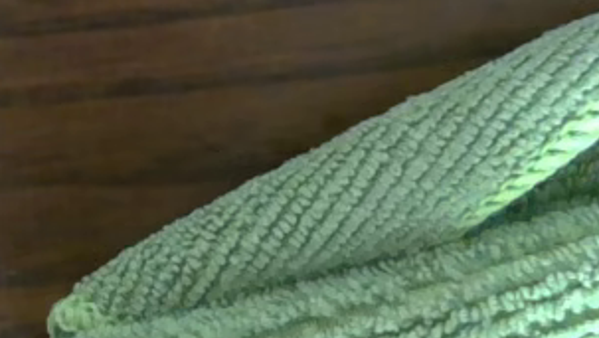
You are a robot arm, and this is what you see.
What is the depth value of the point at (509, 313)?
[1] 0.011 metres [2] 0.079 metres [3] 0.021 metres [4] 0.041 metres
[2] 0.079 metres
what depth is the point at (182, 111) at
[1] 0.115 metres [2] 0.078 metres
[2] 0.078 metres
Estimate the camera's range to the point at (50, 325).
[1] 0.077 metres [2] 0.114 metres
[1] 0.077 metres
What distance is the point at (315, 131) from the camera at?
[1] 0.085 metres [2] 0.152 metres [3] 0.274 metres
[1] 0.085 metres
